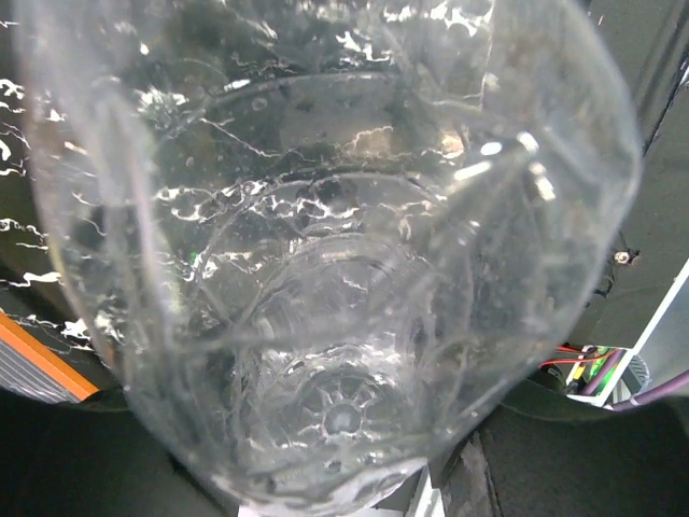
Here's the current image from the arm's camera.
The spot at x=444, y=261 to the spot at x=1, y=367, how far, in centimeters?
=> About 42.5 cm.
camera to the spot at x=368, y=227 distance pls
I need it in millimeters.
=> Looks like 285 mm.
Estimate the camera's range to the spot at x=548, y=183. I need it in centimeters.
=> Its depth is about 26.5 cm.
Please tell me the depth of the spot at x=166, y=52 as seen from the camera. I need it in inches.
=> The depth is 9.6 in.
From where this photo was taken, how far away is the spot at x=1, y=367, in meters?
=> 0.398 m or so.
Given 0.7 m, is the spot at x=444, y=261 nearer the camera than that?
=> yes
